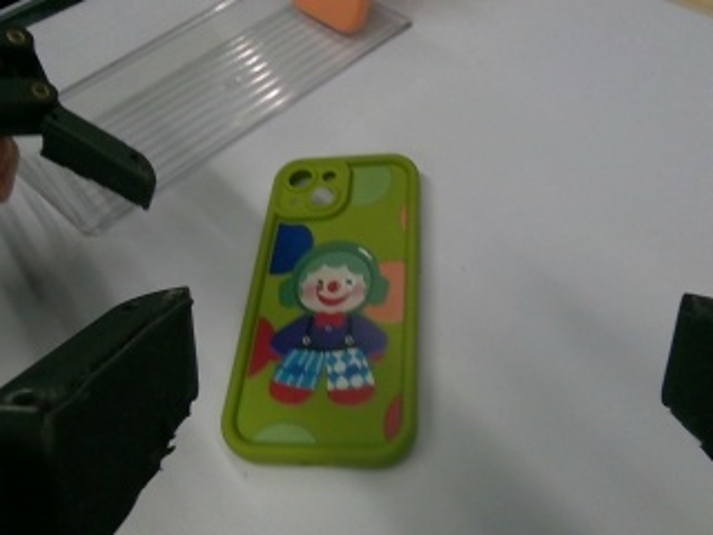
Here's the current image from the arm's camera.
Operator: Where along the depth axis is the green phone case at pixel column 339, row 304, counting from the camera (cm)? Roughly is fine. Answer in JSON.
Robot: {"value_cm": 21}
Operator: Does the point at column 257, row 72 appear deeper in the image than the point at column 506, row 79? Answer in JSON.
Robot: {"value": true}
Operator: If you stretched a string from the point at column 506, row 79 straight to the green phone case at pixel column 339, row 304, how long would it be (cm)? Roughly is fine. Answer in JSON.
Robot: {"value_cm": 18}
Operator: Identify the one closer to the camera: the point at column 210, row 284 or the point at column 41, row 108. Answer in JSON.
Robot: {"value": "point at column 41, row 108"}
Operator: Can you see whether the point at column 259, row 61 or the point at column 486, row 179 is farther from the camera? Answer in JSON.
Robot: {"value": "point at column 259, row 61"}
